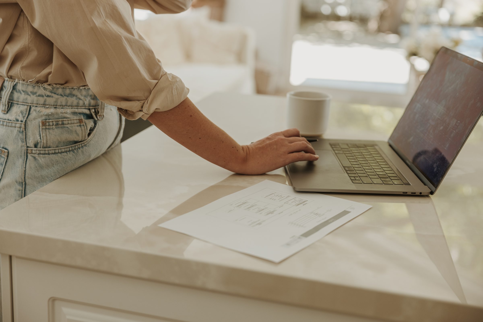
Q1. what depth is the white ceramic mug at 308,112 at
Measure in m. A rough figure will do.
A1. 1.5 m.

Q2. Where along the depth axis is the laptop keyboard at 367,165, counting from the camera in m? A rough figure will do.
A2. 1.3 m.

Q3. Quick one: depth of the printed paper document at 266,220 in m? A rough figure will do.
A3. 1.1 m.

